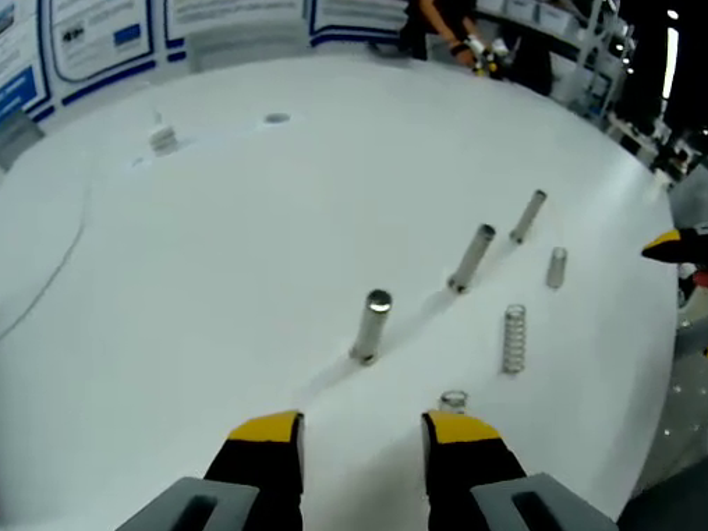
Quick one: depth of the spot at (223, 298), in mm?
Answer:
It's roughly 188 mm from the lens.
how about the spot at (400, 241), is it farther than 550 mm from the camera
Answer:
No.
distance from camera to the spot at (188, 142), in mm?
Answer:
Maybe 336 mm.
Which one is deeper in the image, the spot at (296, 404) or the spot at (154, 155)?
Answer:
The spot at (154, 155) lies farther out.
The spot at (211, 390) — depth, in mm?
Answer:
That's 146 mm.
Now find how far the spot at (400, 241) is from the spot at (154, 155). [mm]
Answer:
Somewhere around 343 mm.
camera to the spot at (510, 388) distance pls
[mm]
Answer:
Somewhere near 163 mm.
